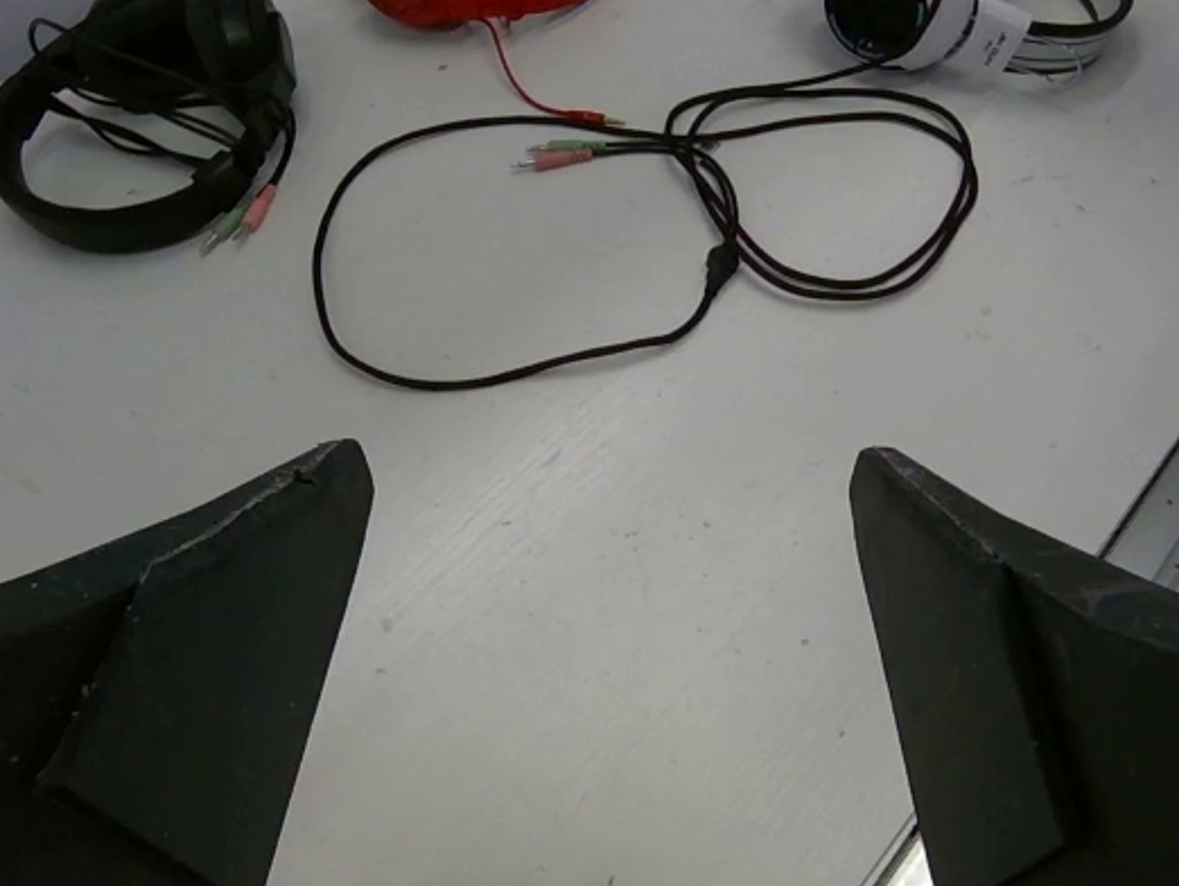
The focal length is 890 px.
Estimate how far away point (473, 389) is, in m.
0.441
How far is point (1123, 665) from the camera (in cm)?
6.6
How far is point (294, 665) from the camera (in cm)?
12.1
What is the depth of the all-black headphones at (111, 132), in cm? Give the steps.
Physical span ≈ 18.5 cm
Edge pixels: (9, 207), (276, 13)
Span in the image = √((276 − 9)² + (207 − 13)²) = 330 px
Depth = focal length × physical span / span in the image = 890 × 18.5 / 330 = 49.9 cm
